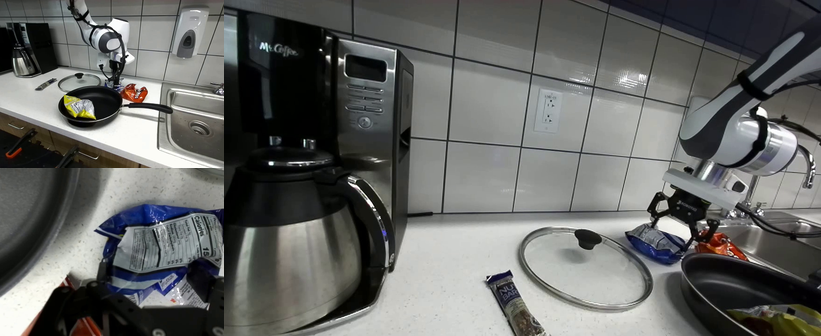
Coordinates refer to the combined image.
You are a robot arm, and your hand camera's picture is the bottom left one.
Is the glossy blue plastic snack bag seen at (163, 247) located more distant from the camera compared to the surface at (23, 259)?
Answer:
yep
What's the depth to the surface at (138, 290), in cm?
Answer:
15.0 cm
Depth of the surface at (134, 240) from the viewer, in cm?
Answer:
14.9 cm
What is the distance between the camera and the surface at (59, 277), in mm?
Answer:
190 mm
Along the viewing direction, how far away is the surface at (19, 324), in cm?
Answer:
19.7 cm
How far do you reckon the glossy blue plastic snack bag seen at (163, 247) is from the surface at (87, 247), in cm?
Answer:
8.1 cm
